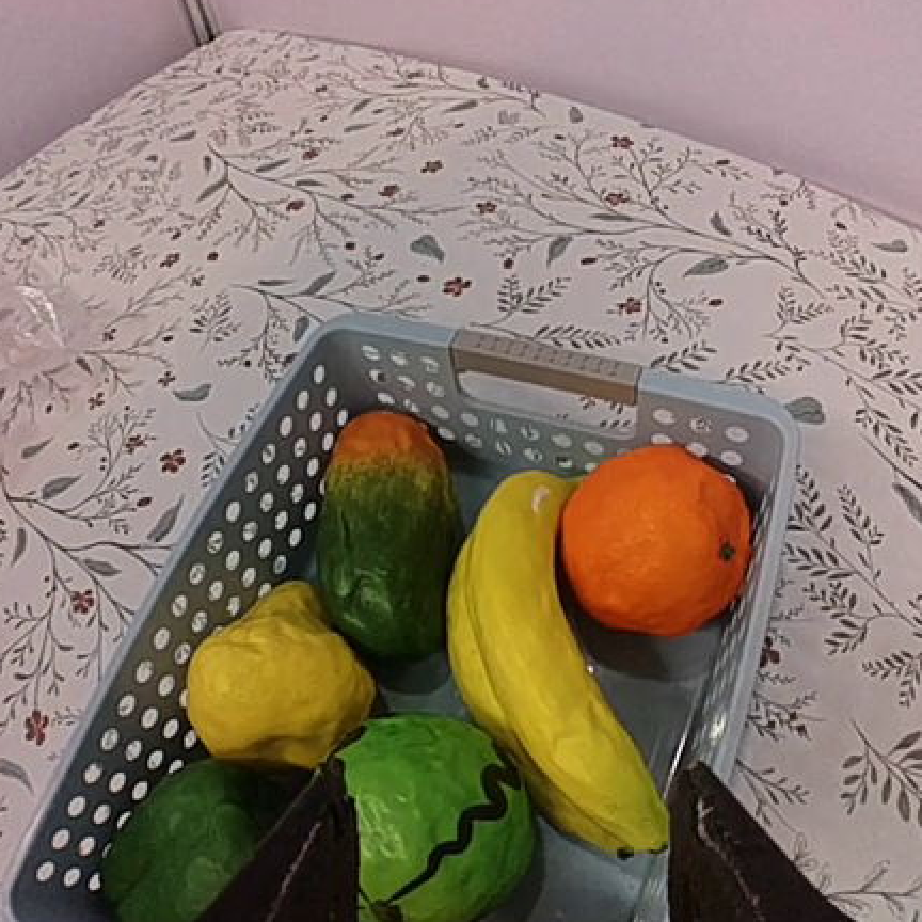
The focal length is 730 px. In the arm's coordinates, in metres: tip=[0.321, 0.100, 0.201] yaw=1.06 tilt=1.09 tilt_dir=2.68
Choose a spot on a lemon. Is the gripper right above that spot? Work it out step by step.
Lemon: pixel (280, 688)
Spot straight below the gripper: (559, 860)
Offset right in the picture ≈ -0.094 m
Offset up in the picture ≈ 0.056 m
Picture right, in the arm's axes = (cos(yaw), sin(yaw)) = (cos(1.06), sin(1.06)) = (0.489, 0.872)
Picture up, in the arm's axes = (-sin(yaw), cos(yaw)) = (-0.872, 0.489)
Move = offset right × picture right + offset up × picture up = -0.094 × (0.489, 0.872) + 0.056 × (-0.872, 0.489) = (-0.095, -0.055) m
Goal = tip + move = (0.321, 0.100) + (-0.095, -0.055) = (0.226, 0.045) m
Distance to move = √((-0.095)² + (-0.055)²) = 0.110 m
Lined up (within 0.02 m)? 0.110 ≥ 0.02, so no
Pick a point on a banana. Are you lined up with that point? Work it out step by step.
Banana: pixel (523, 677)
Spot straight below the gripper: (559, 860)
Offset right in the picture ≈ -0.007 m
Offset up in the picture ≈ 0.058 m
Picture right, in the arm's axes = (cos(yaw), sin(yaw)) = (cos(1.06), sin(1.06)) = (0.489, 0.872)
Picture up, in the arm's axes = (-sin(yaw), cos(yaw)) = (-0.872, 0.489)
Move = offset right × picture right + offset up × picture up = -0.007 × (0.489, 0.872) + 0.058 × (-0.872, 0.489) = (-0.054, 0.022) m
Goal = tip + move = (0.321, 0.100) + (-0.054, 0.022) = (0.267, 0.122) m
Distance to move = √((-0.054)² + 0.022²) = 0.058 m
Lined up (within 0.02 m)? 0.058 ≥ 0.02, so no
